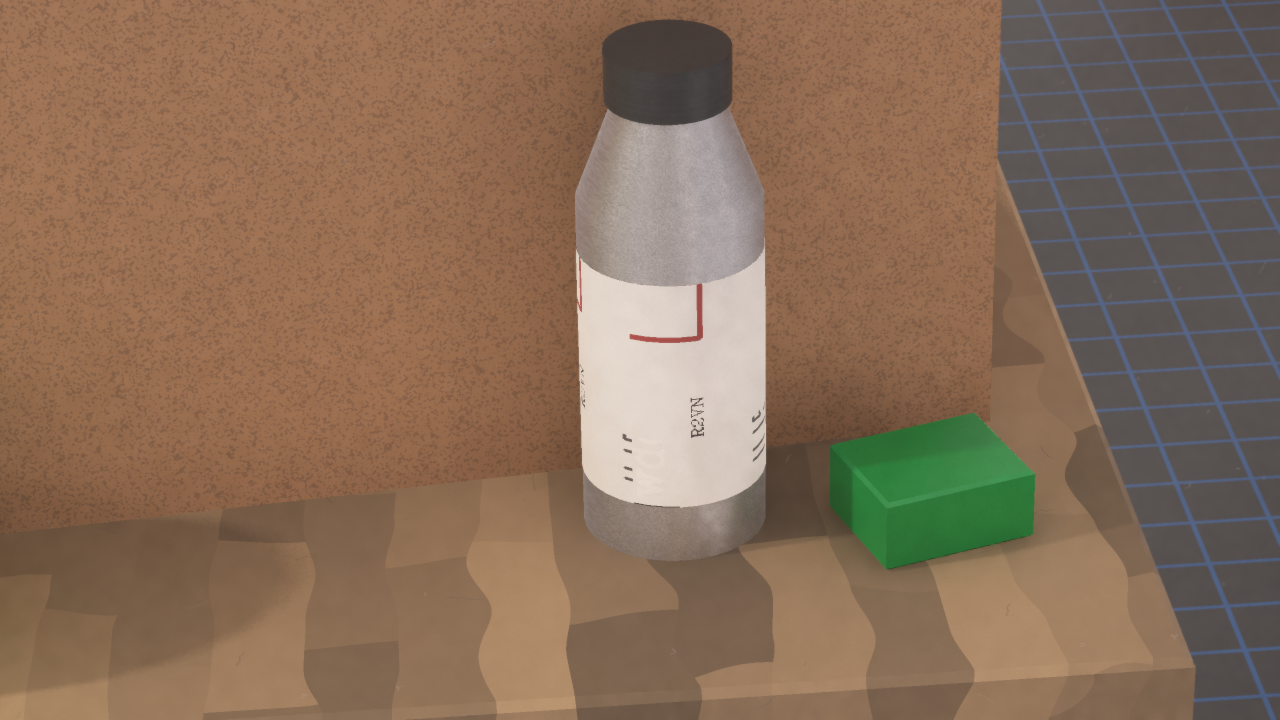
**How far is the spot at pixel [1251, 595] away from the bottle at [671, 302]?
(a) 86.1 centimeters
(b) 182.3 centimeters
(c) 386.2 centimeters
(d) 40.6 centimeters**
b

**How far is the block at [931, 490] away from the spot at pixel [1255, 172]?
(a) 236.0 centimeters
(b) 167.0 centimeters**
a

**How far is the spot at pixel [59, 530] away from the spot at pixel [156, 19]?
(a) 28.7 centimeters
(b) 13.7 centimeters**
b

**How far is the spot at pixel [715, 444] away from the spot at pixel [696, 337]?
(a) 4.9 centimeters
(b) 3.0 centimeters**
b

